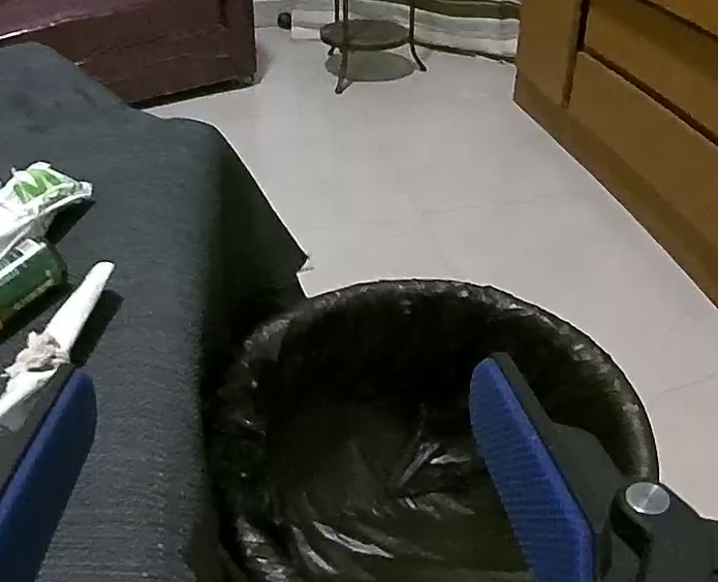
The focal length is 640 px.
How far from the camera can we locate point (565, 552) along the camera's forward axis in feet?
0.25

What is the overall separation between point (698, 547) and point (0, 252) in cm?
25.9

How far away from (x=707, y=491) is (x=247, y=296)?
755 mm

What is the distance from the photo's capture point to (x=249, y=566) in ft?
0.85

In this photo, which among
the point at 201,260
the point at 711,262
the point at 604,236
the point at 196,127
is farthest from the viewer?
the point at 604,236

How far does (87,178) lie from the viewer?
0.31 m

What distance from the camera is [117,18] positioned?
148.0 centimetres

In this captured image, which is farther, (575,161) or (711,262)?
(575,161)

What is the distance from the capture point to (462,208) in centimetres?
132.1

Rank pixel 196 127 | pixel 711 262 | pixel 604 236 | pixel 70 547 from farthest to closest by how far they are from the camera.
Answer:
1. pixel 604 236
2. pixel 711 262
3. pixel 196 127
4. pixel 70 547

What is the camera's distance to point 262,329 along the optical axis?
36.5 centimetres

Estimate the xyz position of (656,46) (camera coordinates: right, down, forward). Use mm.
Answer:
(590, -448, 1071)

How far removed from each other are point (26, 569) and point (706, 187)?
1197 mm

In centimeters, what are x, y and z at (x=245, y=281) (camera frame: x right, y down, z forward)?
(-6.8, -0.6, 37.8)

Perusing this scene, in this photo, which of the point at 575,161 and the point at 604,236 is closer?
the point at 604,236

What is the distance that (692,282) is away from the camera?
113.2cm

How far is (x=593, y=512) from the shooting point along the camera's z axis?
0.08 m

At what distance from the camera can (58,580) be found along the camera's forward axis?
15.0cm

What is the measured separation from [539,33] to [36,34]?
1.30 metres

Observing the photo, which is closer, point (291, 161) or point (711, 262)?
point (711, 262)

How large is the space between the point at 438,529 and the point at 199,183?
270 mm

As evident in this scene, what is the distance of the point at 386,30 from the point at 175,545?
191.5cm

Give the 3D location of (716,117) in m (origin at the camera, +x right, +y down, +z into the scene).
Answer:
(0.637, -0.280, 0.961)
